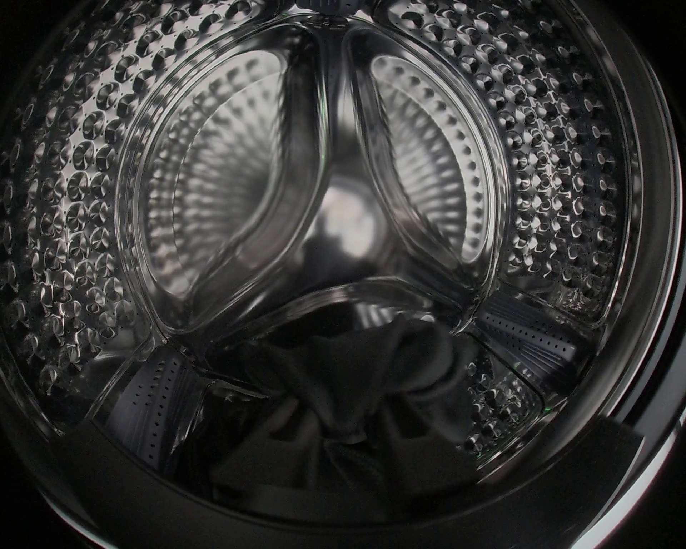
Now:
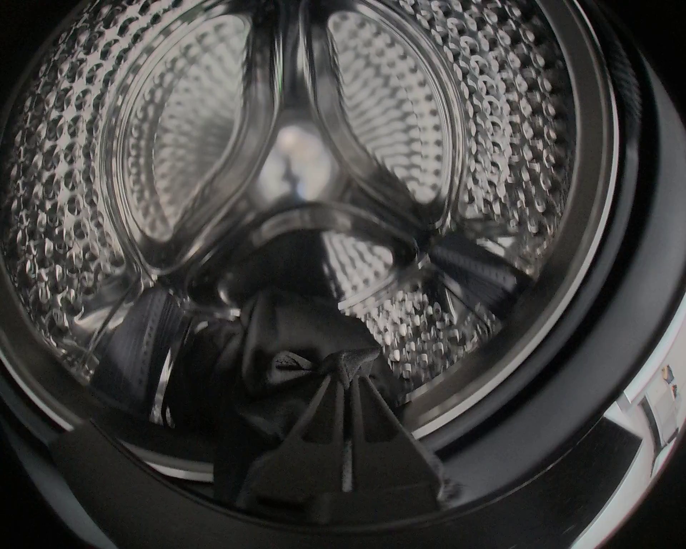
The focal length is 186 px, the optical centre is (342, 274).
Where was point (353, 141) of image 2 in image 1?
[403, 198]
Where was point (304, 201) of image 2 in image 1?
[346, 268]
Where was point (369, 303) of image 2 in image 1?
hidden
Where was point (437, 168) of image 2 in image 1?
[477, 224]
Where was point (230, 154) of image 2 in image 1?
[266, 210]
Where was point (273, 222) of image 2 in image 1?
[314, 295]
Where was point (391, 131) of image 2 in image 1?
[438, 188]
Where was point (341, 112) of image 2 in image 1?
[392, 167]
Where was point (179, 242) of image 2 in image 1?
[200, 302]
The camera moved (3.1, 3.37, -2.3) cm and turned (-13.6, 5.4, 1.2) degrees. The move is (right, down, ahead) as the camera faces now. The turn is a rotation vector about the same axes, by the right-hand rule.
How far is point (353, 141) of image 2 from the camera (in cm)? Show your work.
In image 1: (403, 198)
Lens distortion: too large to triangulate
Estimated depth: about 17.5 cm
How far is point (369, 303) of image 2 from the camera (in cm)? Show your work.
In image 1: hidden, so can't triangulate
Estimated depth: about 32.6 cm
